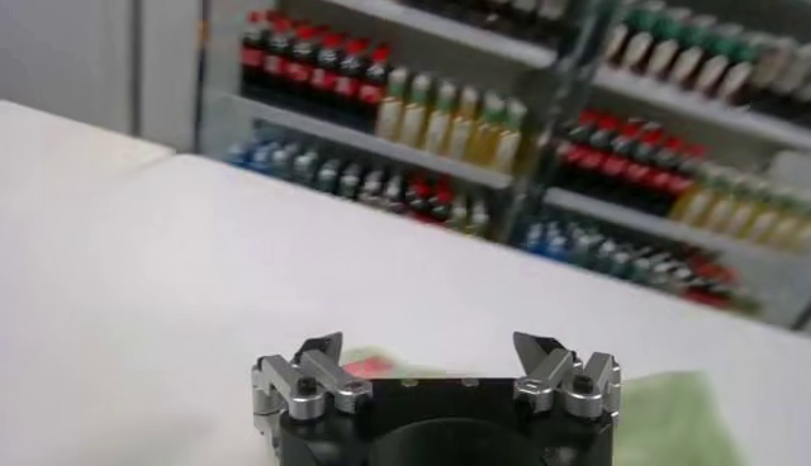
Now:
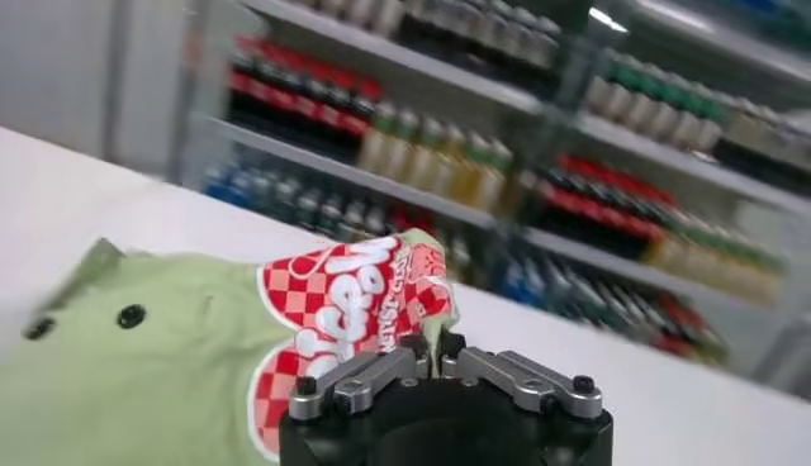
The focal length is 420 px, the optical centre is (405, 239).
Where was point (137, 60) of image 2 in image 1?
[154, 43]
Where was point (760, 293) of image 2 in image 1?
[795, 243]
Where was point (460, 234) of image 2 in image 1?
[479, 197]
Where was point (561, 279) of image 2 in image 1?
[584, 239]
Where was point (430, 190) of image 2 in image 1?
[447, 155]
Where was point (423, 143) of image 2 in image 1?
[437, 107]
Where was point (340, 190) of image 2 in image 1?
[359, 160]
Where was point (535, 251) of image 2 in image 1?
[556, 211]
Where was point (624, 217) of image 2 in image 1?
[646, 172]
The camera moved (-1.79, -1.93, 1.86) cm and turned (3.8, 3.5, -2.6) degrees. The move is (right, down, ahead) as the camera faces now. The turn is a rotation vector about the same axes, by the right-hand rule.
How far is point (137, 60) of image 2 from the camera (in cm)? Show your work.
In image 1: (154, 43)
Lens distortion: small
Corrected for the turn = (154, 43) rotated by (-3.8, -3.5, 2.6) degrees = (135, 58)
Disparity in x = 135 − 137 = -2 px, too small to triangulate
Estimated depth ≈ 170.4 cm
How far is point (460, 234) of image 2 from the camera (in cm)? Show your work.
In image 1: (479, 197)
Lens distortion: small
Corrected for the turn = (479, 197) rotated by (-3.8, -3.5, 2.6) degrees = (454, 228)
Disparity in x = 454 − 460 = -6 px, too small to triangulate
Estimated depth ≈ 148.9 cm
